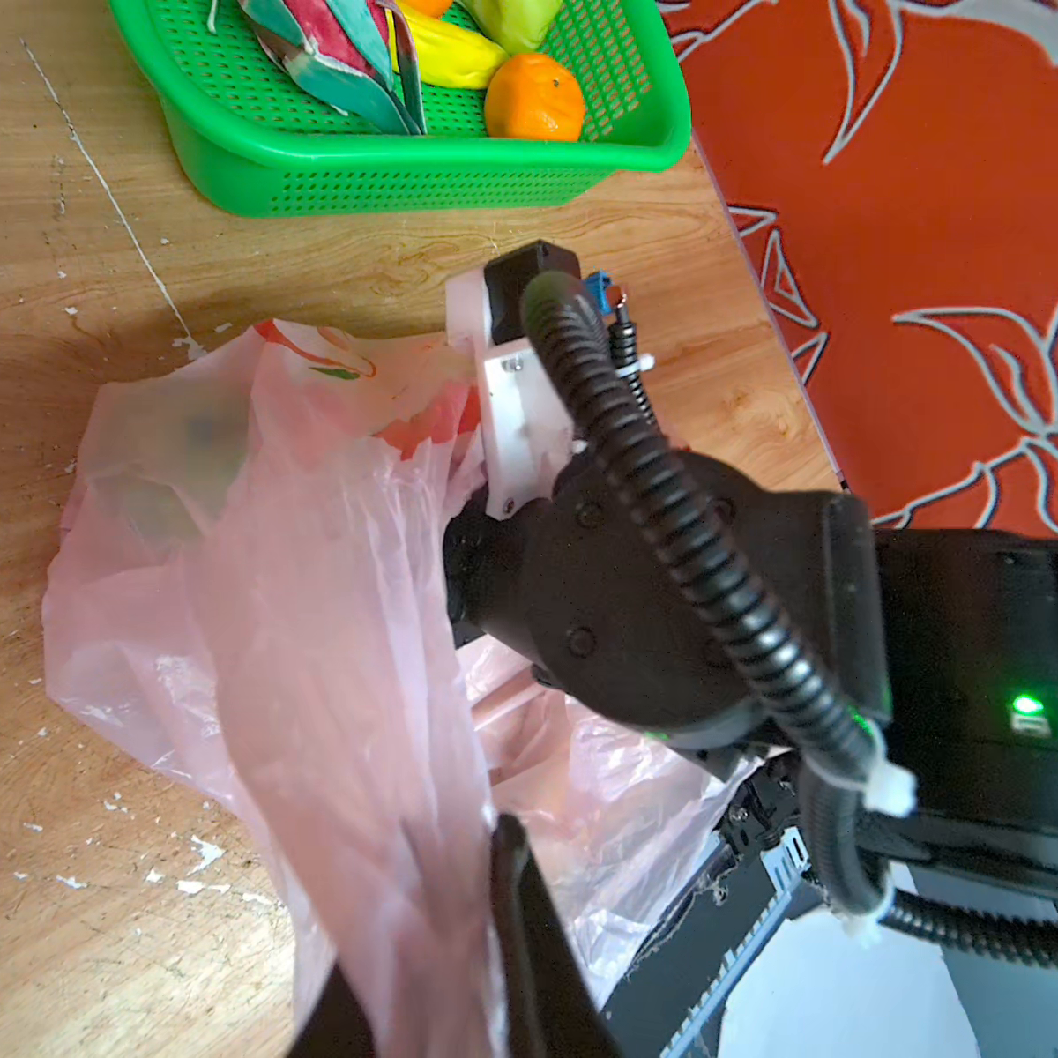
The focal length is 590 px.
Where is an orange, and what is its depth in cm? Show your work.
Position in the image: (535, 100)
Edges: (487, 93), (582, 99)
Size in the image = √((582 − 487)² + (99 − 93)²) = 95 px
Physical size ≈ 7.0 cm
Distance = focal length × physical size ÷ size in the image = 590 × 7.0 ÷ 95 = 43.5 cm
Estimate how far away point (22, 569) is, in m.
0.265
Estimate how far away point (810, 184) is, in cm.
61.1
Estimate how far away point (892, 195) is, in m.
0.561
